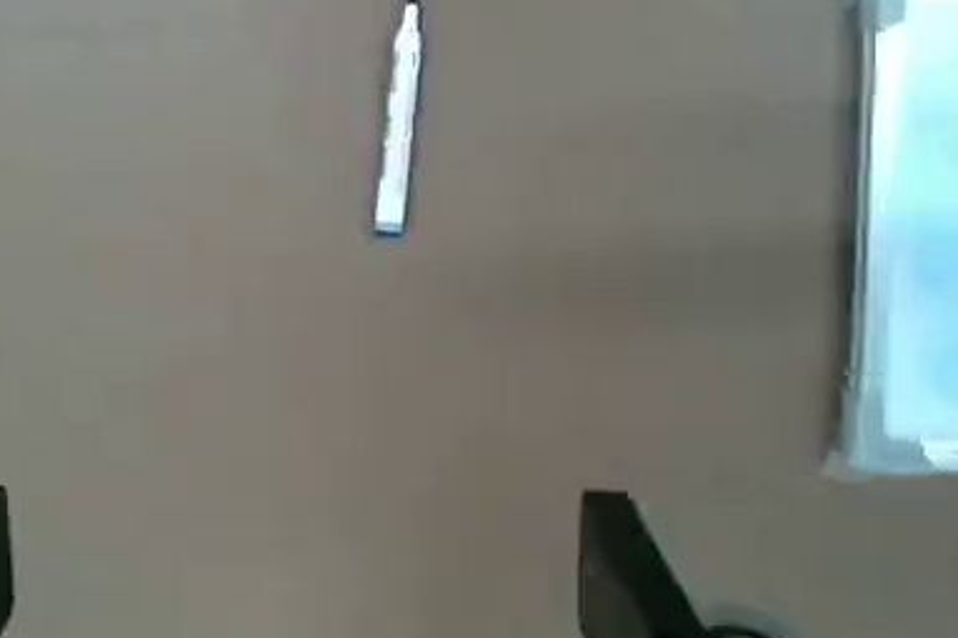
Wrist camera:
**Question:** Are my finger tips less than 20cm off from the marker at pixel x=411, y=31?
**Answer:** no

